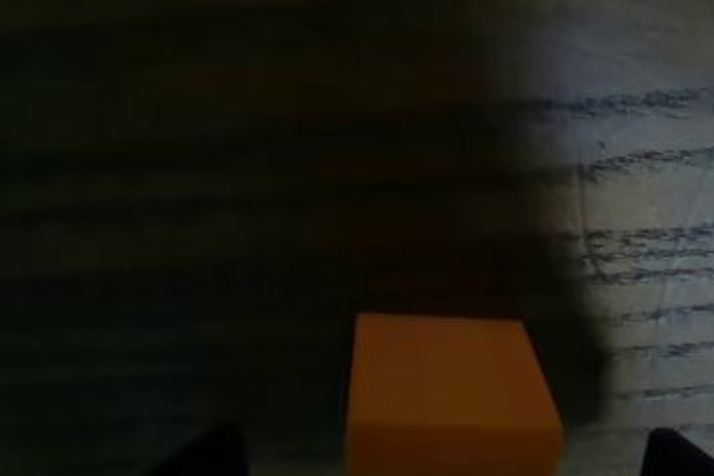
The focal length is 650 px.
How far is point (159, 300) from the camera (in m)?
0.095
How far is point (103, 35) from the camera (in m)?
0.082
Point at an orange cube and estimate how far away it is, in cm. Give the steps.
Pixel: (452, 412)
Edge pixels: (348, 446), (558, 458)
Apparent span = sqrt((558 - 348)**2 + (458 - 446)**2) = 210 px
True span ~ 2.4 cm
Depth = focal length * true span / apparent span = 650 * 2.4 / 210 = 7.4 cm
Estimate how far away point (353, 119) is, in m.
0.088
